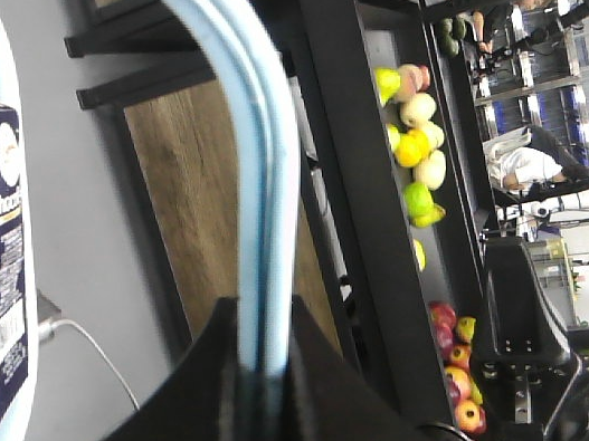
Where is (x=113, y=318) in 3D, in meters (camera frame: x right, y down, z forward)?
(-0.373, 0.203, 1.132)

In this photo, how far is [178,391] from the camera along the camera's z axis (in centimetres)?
8.0

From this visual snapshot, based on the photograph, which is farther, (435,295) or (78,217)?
(435,295)

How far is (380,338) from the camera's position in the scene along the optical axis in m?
1.163

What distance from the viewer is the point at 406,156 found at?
135.8cm

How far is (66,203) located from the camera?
104.9cm

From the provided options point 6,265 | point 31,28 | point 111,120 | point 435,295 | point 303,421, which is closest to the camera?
point 303,421

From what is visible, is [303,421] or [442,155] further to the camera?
[442,155]

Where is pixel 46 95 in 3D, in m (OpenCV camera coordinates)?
(-0.481, -0.243, 1.042)

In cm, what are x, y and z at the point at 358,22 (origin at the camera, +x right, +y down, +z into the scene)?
(11.8, -37.0, 102.9)

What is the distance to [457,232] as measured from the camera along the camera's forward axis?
162.0cm

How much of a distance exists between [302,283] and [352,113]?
35.6 cm

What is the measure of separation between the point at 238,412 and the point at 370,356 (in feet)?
3.761

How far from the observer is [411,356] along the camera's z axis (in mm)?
1140

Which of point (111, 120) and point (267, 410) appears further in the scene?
point (111, 120)

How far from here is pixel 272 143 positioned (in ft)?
0.292

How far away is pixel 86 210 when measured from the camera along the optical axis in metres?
1.093

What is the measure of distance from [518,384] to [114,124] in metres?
1.028

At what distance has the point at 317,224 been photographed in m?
1.155

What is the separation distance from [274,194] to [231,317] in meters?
0.027

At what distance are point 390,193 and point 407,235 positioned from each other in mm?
87

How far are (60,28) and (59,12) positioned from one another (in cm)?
3.2

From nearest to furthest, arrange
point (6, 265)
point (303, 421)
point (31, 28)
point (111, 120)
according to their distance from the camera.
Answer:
point (303, 421) < point (6, 265) < point (31, 28) < point (111, 120)
